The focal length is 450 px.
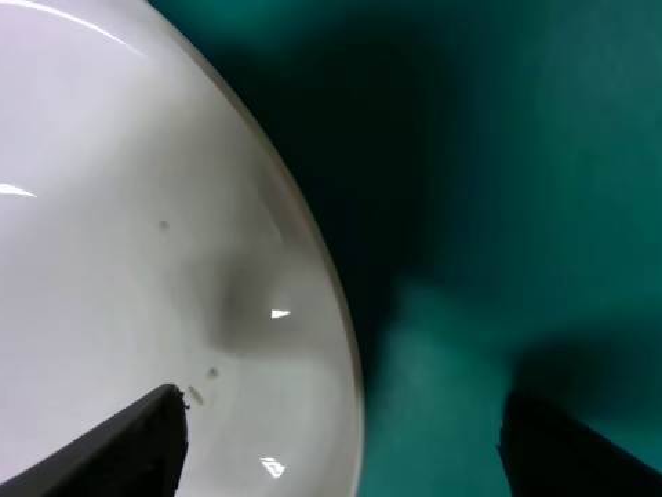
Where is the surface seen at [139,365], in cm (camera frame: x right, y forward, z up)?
(-5.3, 12.4, -3.2)

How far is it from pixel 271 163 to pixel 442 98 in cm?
3.7

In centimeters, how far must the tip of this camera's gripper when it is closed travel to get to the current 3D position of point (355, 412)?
1.2

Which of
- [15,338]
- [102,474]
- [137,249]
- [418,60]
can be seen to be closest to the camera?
[102,474]

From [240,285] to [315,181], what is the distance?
3.0 cm

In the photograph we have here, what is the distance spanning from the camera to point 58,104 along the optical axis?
0.106 metres

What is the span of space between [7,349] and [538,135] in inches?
6.14

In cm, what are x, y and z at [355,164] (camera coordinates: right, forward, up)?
(0.5, 9.5, 1.8)

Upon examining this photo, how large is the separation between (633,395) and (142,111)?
4.90 inches

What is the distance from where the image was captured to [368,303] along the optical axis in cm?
10.4

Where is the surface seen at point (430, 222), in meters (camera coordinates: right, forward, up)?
(0.021, 0.095, 0.005)

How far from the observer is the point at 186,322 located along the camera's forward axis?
115 mm

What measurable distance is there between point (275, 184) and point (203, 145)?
0.018 meters

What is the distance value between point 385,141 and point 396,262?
1.04 inches

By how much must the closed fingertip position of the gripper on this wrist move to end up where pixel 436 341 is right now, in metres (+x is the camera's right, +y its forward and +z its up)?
(0.022, 0.008, 0.013)

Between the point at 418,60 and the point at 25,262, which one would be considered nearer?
the point at 418,60

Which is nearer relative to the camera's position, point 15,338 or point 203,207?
point 203,207

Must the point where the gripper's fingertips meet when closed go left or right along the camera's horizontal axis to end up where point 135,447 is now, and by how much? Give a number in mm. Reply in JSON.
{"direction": "left", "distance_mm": 35}

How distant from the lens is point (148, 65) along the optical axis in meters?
0.097

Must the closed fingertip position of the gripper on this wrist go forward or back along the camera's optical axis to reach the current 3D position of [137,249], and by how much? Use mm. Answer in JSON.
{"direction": "forward", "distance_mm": 18}

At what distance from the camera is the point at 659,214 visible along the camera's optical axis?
0.083m

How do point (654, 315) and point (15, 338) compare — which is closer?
point (654, 315)

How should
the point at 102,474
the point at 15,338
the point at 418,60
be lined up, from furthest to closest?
the point at 15,338
the point at 418,60
the point at 102,474

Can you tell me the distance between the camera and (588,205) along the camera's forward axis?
8.6 centimetres

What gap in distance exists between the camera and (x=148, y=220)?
10.9 centimetres

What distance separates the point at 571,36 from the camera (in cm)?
7.8

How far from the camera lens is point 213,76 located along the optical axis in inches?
3.69
